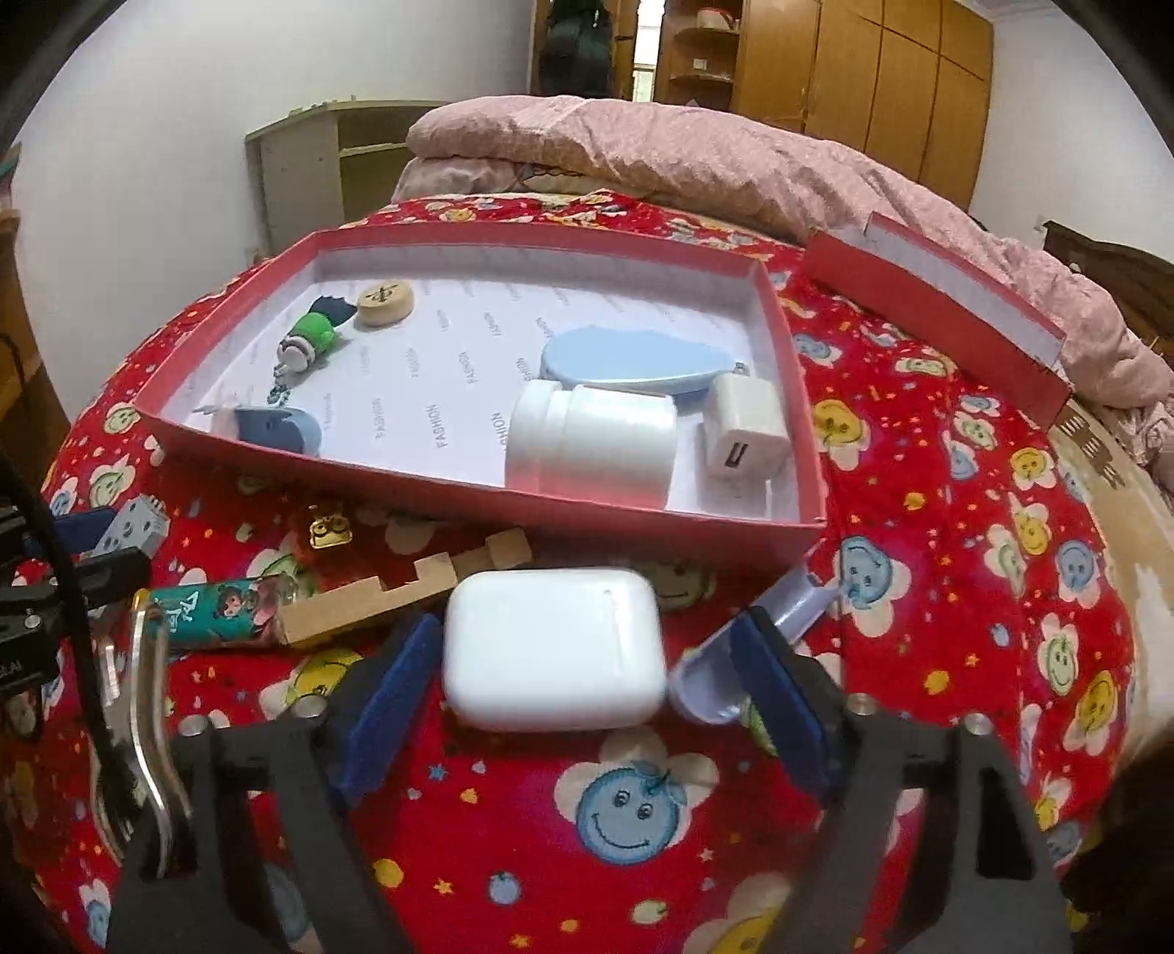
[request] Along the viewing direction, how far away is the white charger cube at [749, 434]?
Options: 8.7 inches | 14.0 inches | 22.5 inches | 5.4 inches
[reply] 5.4 inches
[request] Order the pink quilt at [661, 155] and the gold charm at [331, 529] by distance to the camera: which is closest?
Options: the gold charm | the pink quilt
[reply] the gold charm
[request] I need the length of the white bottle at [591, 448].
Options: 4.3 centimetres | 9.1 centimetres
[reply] 4.3 centimetres
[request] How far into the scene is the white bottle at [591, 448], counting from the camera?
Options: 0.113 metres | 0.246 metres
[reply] 0.113 metres
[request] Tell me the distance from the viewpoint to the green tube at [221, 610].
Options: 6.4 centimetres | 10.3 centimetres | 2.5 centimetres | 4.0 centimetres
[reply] 10.3 centimetres
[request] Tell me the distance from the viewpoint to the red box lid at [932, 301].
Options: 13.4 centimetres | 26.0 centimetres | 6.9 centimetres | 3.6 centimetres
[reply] 26.0 centimetres
